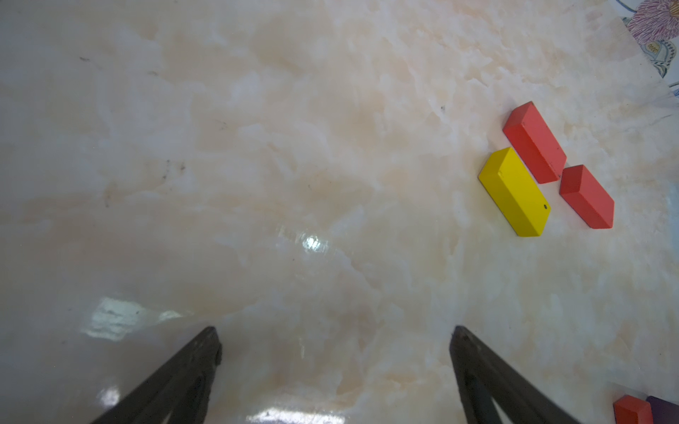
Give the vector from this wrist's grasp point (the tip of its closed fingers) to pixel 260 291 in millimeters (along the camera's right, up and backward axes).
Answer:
(-35, 14, -13)

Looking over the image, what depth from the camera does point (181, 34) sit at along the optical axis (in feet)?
0.355

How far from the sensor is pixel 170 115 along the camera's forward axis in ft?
0.336

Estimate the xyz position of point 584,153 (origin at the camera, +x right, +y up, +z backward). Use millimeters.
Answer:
(264, 52, -252)

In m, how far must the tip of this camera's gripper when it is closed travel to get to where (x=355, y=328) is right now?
0.031

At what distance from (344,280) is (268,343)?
0.044 m

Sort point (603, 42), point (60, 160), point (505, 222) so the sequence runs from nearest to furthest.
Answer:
point (60, 160)
point (505, 222)
point (603, 42)

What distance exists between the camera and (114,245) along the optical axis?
9.0 centimetres

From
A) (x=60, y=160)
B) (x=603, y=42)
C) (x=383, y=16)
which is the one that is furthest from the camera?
(x=603, y=42)

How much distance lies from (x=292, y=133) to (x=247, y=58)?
40 millimetres

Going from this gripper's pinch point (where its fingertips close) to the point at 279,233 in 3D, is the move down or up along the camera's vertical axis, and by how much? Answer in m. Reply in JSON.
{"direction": "up", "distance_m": 0.038}

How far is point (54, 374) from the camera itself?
0.261ft

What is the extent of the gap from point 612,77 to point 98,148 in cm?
52.4

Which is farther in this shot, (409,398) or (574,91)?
(574,91)

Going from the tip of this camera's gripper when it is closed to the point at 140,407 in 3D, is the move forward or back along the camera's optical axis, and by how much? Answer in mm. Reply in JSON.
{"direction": "back", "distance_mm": 35}

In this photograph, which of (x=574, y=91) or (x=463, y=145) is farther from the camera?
(x=574, y=91)

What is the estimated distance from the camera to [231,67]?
115 millimetres

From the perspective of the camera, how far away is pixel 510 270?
179 mm

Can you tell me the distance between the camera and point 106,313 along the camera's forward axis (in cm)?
8.7

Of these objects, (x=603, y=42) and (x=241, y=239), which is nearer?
(x=241, y=239)

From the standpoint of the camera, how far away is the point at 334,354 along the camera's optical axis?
0.386ft

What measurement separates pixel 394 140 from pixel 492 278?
11.7 centimetres

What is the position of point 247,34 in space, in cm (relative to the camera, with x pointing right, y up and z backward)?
(-4.5, 8.2, -12.0)

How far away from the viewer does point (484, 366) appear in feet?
0.245

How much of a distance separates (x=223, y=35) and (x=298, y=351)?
0.480 feet

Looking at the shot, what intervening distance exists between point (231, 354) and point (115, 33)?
0.440 feet

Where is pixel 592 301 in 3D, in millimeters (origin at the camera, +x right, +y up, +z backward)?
(237, -83, -219)
